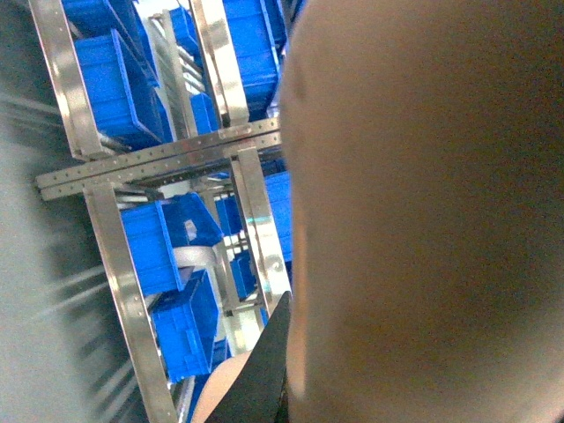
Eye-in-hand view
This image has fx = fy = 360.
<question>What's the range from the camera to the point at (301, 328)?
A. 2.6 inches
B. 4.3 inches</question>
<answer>A. 2.6 inches</answer>
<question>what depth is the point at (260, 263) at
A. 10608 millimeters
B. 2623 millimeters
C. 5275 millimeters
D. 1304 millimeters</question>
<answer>D. 1304 millimeters</answer>
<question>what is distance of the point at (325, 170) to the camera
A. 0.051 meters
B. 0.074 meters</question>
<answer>A. 0.051 meters</answer>
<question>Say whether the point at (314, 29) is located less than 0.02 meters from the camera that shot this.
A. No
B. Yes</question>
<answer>A. No</answer>
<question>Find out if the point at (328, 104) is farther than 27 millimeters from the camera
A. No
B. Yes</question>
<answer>B. Yes</answer>
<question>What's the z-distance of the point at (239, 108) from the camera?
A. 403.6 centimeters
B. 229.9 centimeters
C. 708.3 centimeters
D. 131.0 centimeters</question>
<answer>D. 131.0 centimeters</answer>
